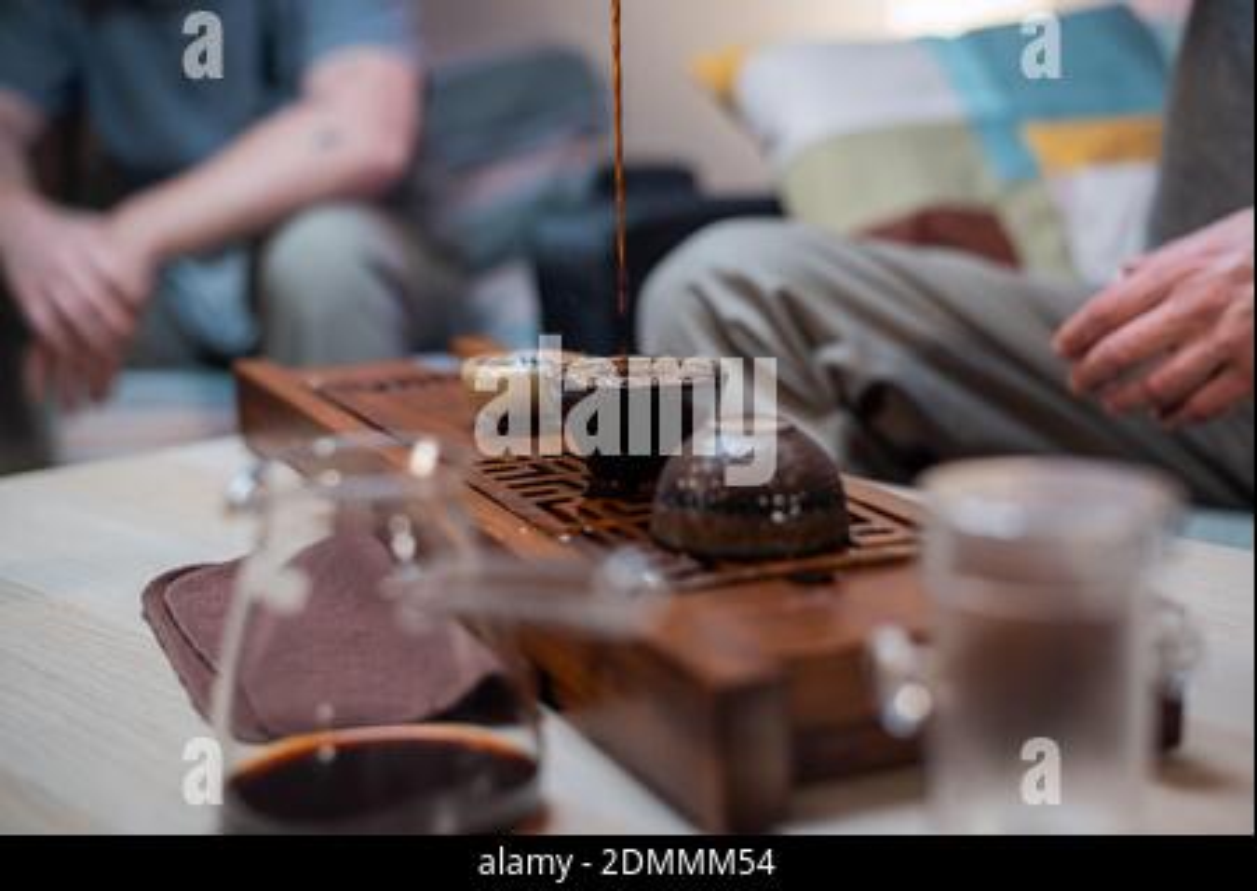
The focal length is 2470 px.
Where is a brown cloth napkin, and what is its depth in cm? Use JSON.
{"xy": [319, 649], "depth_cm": 95.5}
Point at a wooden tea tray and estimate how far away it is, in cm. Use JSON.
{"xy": [716, 641], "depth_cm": 89.4}
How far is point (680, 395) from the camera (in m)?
1.117
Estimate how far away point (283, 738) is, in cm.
92.6
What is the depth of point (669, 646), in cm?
88.6
